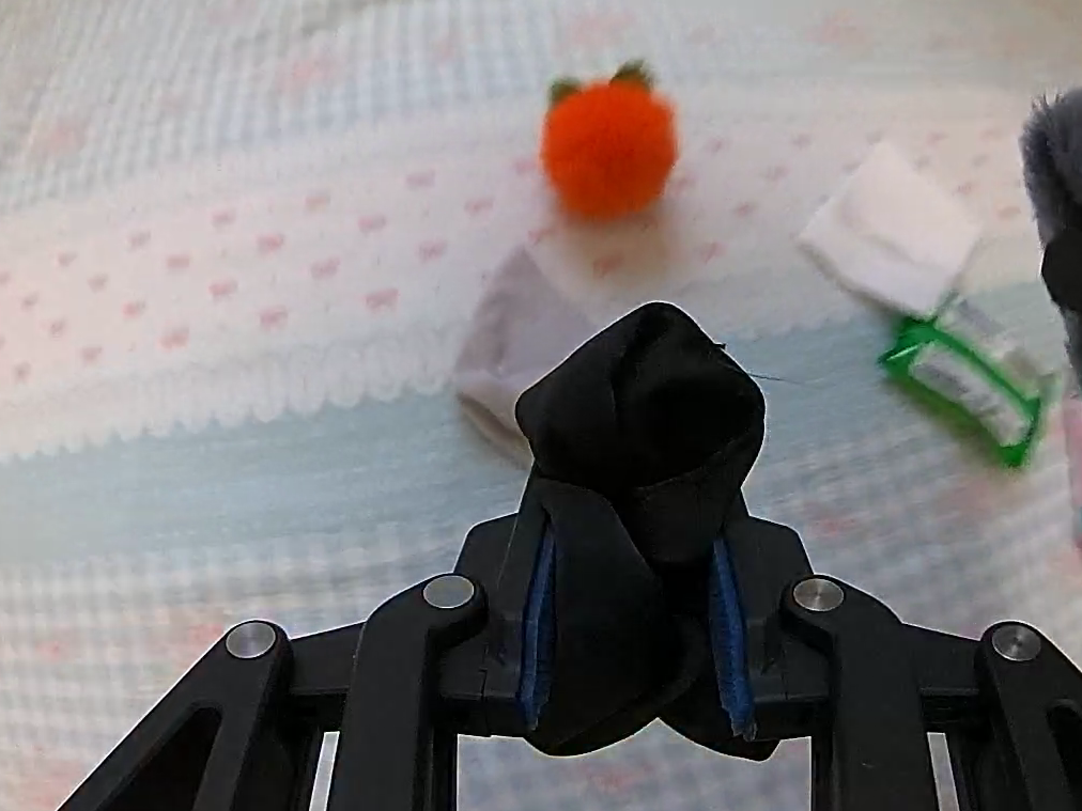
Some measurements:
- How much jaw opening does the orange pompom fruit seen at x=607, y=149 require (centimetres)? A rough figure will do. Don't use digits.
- Seven centimetres
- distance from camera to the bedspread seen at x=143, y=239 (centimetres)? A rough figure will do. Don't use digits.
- Thirty-two centimetres
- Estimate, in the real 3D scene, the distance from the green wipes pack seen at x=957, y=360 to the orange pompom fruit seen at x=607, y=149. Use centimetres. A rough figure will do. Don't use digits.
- Twenty-three centimetres
